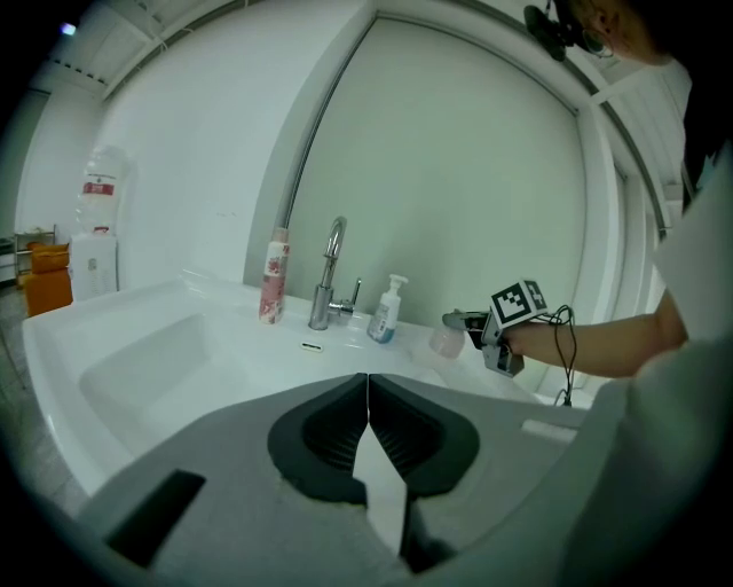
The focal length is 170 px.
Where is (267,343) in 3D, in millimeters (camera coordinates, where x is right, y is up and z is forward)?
(-228, -117, 354)

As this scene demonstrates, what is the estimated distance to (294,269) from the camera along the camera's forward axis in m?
0.60

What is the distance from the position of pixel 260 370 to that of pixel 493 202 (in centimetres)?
96.1

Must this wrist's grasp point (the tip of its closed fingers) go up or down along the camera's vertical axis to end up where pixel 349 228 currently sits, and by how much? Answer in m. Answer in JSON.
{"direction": "up", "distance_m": 0.275}

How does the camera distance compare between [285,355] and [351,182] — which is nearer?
[285,355]

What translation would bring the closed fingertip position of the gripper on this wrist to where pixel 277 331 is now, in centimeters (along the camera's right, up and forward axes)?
(-21.1, -3.7, 25.2)

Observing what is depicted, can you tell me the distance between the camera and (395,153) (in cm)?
53.0

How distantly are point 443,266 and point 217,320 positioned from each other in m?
0.72

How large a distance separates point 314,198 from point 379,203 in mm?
233

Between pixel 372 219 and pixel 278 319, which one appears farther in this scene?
pixel 372 219

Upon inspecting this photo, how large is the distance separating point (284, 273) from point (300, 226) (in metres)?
0.29

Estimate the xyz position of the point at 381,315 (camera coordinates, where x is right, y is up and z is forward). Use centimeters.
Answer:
(3.5, -5.6, 40.4)

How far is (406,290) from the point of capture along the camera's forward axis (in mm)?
620

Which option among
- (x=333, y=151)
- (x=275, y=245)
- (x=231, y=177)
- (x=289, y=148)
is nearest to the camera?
(x=275, y=245)

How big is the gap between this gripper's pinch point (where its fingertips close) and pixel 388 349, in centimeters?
30.9

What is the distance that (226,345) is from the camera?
1.111ft

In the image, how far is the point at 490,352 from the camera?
10.38 inches

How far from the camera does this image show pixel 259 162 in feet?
1.25

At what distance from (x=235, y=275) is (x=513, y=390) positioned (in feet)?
2.63

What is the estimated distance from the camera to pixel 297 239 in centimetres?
58.4

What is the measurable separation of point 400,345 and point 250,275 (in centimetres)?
48.9

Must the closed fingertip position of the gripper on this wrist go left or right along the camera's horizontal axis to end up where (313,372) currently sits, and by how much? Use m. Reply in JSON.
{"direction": "left", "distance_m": 0.132}

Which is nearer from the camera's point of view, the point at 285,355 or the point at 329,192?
the point at 285,355

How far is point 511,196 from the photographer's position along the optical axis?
555 millimetres

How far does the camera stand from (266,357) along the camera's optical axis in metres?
0.35

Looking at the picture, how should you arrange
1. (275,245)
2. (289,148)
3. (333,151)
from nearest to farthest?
(275,245), (289,148), (333,151)

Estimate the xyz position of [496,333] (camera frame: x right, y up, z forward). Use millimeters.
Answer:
(216, -69, 246)
